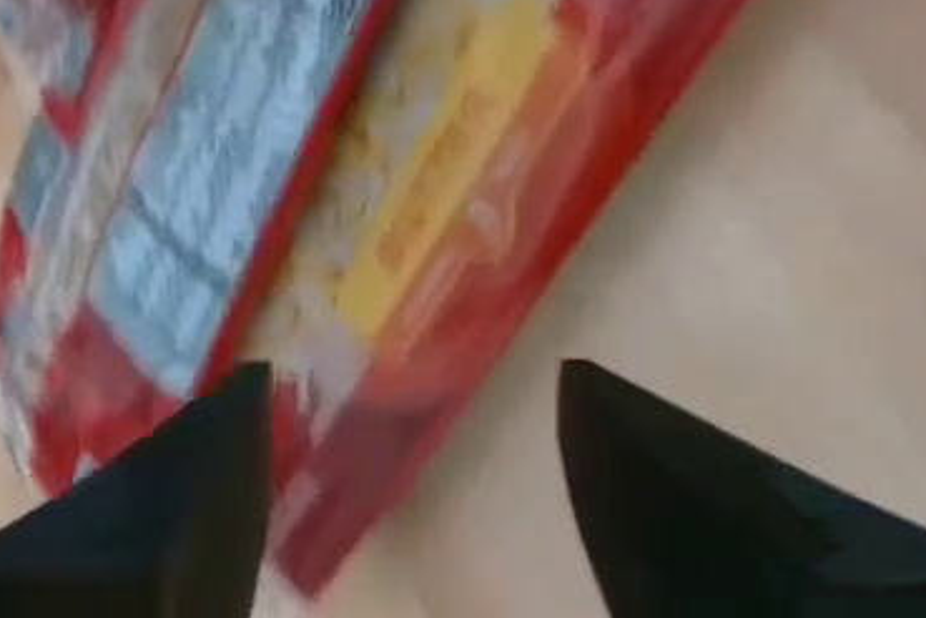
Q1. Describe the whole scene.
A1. A shiny, mostly red plastic package with light blue and yellow areas lies at a slant on a pale tan surface. Two dark gripper fingers reach in from the bottom corners. The picture is quite blurry.

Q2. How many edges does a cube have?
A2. A cube has 12 edges.

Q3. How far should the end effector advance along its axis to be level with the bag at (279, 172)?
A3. 5.0 cm

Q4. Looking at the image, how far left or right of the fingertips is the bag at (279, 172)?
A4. left by 2.3 cm

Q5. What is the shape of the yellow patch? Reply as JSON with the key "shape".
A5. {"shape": "long narrow strip"}

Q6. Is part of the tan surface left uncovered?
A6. Yes, much of the tan surface on the right side is bare.

